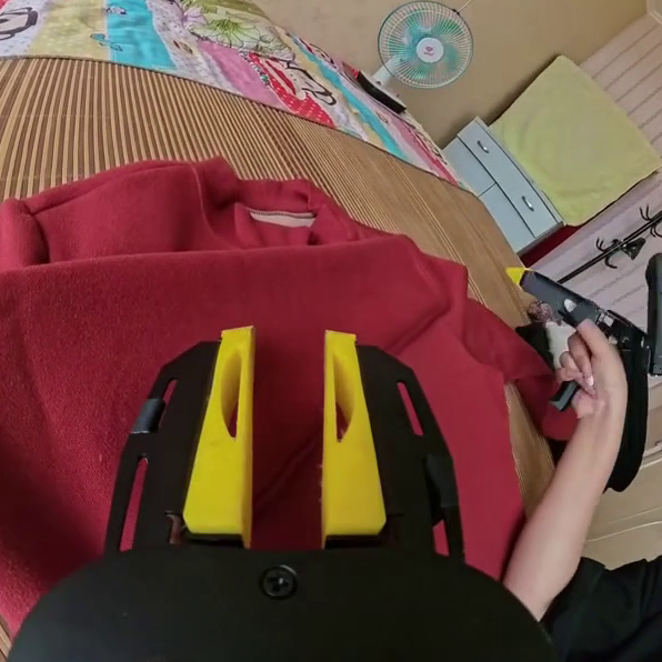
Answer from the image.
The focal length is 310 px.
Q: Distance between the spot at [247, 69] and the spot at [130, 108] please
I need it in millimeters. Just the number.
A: 562
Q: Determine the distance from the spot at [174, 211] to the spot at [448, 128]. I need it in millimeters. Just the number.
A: 2932
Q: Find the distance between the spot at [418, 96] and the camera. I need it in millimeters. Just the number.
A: 1908
